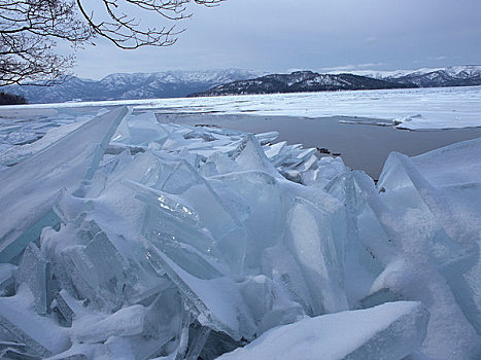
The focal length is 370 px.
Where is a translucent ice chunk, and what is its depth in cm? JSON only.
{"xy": [316, 256], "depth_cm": 155.5}
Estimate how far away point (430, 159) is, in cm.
158.9
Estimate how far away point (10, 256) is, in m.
1.570
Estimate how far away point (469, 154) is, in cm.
158.6
